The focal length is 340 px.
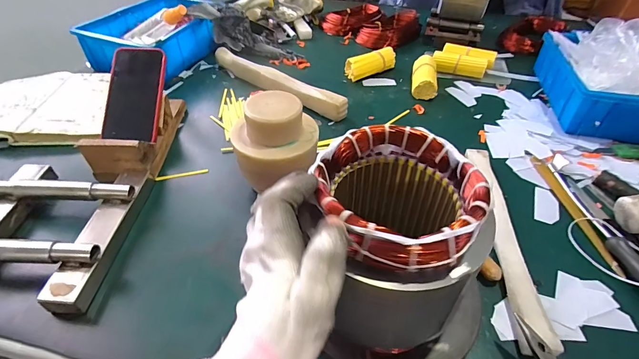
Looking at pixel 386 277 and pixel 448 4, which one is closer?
pixel 386 277

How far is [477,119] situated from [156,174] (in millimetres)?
548

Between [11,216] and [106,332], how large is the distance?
19.9 cm

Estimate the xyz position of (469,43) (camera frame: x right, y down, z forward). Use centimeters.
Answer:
(36.9, -33.5, 84.3)

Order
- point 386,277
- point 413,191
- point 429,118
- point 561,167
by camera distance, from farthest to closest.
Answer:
point 429,118
point 561,167
point 413,191
point 386,277

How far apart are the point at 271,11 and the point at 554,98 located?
668mm

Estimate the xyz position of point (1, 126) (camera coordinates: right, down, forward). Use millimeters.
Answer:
(-497, -83, 537)

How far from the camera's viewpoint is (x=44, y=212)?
18.00 inches

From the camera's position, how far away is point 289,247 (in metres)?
0.21

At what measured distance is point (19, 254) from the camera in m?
0.36

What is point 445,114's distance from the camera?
63.4 cm

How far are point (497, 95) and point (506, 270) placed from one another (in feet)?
1.40

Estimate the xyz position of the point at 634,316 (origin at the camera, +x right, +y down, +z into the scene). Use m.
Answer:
(0.334, 0.146, 0.364)

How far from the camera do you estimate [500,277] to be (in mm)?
382

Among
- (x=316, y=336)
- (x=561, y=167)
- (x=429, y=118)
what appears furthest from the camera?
(x=429, y=118)

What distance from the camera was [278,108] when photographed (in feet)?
1.37

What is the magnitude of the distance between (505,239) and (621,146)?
1.071 feet

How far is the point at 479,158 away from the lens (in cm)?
51.4

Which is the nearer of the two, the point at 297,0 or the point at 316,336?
the point at 316,336

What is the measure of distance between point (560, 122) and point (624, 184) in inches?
6.02

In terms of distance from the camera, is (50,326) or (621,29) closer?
(50,326)

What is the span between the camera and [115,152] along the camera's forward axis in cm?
46.1

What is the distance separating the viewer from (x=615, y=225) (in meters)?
0.44
